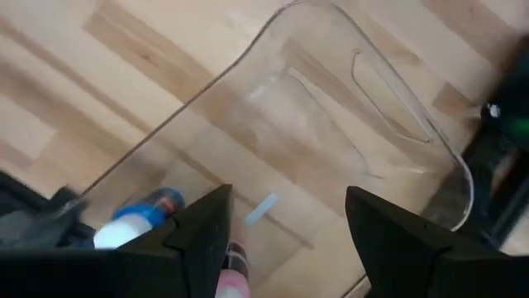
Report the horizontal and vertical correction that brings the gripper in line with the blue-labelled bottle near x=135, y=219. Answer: Left by 8.8cm; down by 4.0cm.
